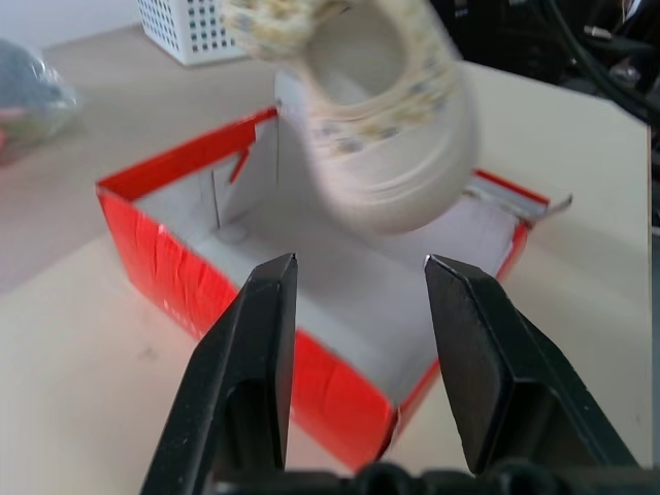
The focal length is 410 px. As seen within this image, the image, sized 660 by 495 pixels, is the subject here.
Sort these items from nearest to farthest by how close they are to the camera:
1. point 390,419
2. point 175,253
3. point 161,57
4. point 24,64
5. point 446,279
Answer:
1. point 446,279
2. point 390,419
3. point 175,253
4. point 24,64
5. point 161,57

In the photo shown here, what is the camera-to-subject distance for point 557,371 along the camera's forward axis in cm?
6.4

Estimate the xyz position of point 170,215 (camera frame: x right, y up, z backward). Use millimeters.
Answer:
(-100, 22, -254)

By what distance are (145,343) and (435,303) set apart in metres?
0.189

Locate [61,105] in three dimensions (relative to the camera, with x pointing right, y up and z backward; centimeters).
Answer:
(-22.5, 12.1, -33.6)

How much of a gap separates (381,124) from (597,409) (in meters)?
0.120

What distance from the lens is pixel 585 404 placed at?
6.2 centimetres

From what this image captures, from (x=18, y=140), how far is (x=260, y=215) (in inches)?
8.59

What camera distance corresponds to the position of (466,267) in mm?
87

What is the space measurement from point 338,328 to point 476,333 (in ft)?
0.569

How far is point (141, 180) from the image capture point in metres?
0.226

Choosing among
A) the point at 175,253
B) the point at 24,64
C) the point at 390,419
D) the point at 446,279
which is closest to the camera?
the point at 446,279

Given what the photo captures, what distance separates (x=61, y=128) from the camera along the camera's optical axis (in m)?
0.361

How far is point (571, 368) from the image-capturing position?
64mm

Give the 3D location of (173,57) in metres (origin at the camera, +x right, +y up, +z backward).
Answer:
(-0.210, 0.259, -0.541)

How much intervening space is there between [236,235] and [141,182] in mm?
81

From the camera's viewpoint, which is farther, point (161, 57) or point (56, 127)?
point (161, 57)

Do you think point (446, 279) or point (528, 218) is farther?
point (528, 218)

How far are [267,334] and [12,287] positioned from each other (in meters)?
0.260

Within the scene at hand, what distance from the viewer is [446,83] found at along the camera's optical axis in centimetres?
15.2

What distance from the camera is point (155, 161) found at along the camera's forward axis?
0.227 m

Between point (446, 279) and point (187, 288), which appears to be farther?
point (187, 288)

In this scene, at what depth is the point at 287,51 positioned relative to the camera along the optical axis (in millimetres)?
147
